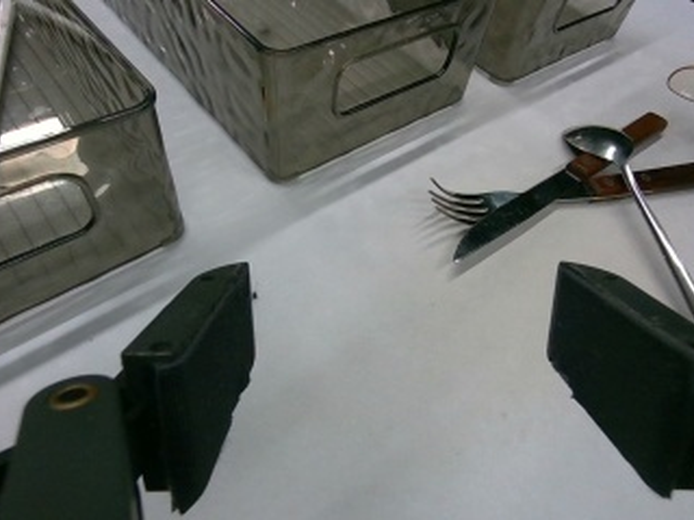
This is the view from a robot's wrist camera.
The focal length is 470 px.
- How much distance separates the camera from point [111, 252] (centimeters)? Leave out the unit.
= 20.2
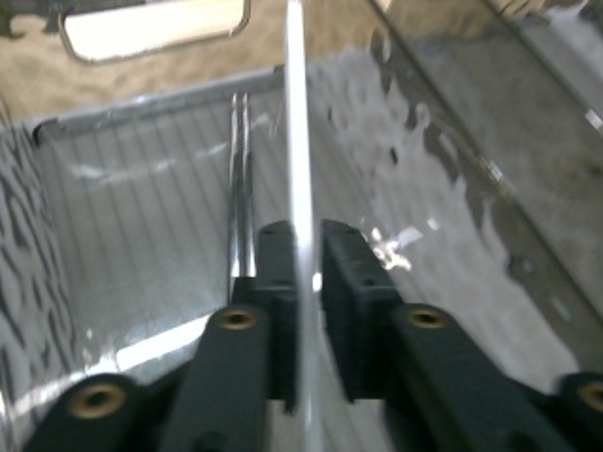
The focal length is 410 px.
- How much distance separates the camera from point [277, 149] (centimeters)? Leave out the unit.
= 21.7
